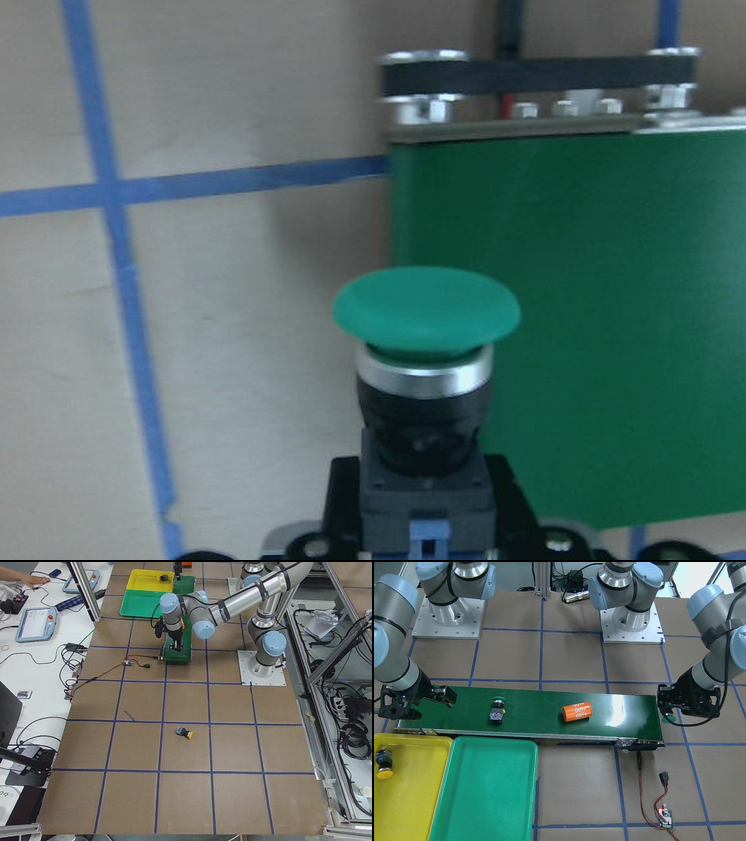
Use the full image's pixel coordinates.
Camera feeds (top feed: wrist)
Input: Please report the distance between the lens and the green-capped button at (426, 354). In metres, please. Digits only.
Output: 0.134
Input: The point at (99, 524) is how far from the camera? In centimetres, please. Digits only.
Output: 28.8
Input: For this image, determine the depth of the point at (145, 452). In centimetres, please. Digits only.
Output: 28.1
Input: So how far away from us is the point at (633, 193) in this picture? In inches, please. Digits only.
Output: 7.9
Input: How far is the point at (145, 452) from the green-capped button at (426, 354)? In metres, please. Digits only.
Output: 0.199
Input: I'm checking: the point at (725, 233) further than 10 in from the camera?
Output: No.
